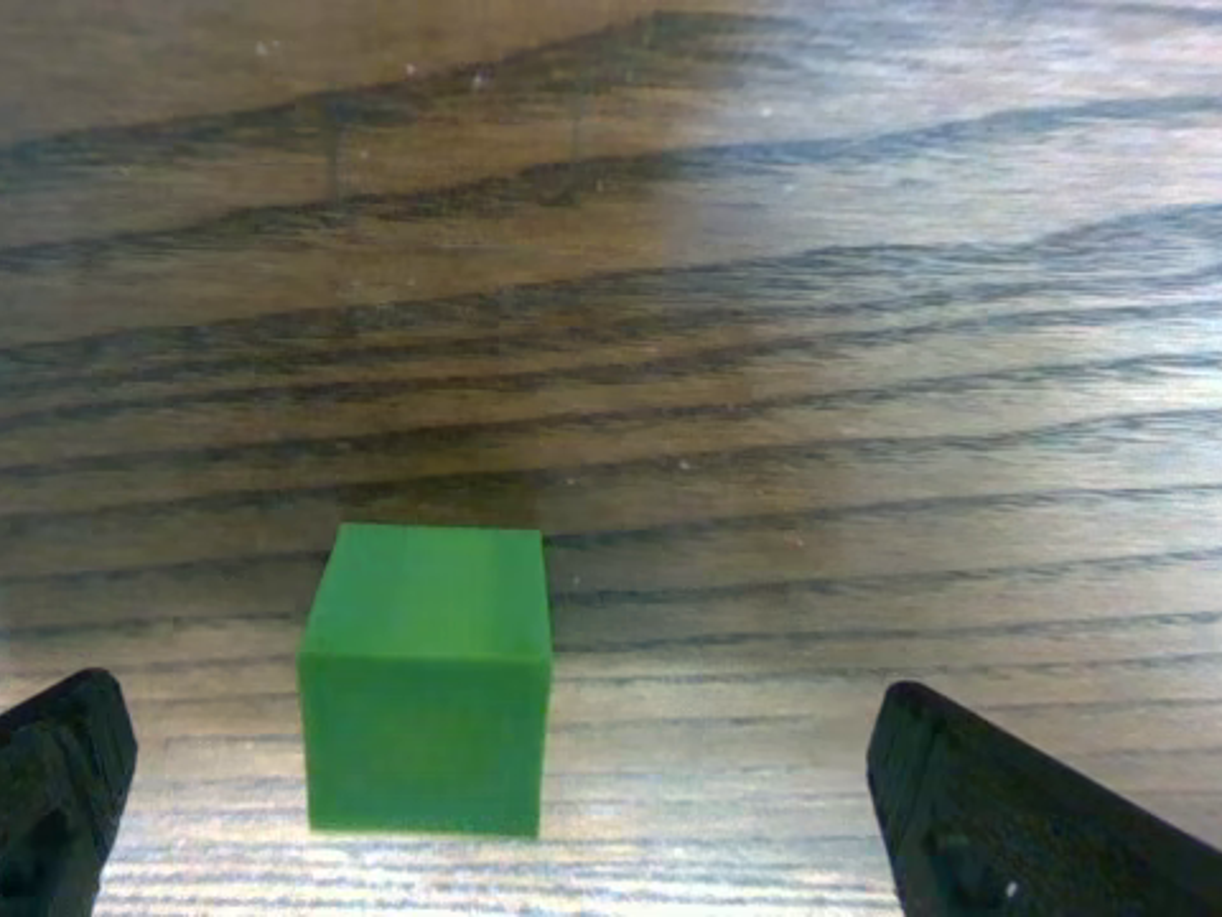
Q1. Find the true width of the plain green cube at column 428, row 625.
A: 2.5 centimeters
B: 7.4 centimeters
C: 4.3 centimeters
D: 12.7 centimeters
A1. A

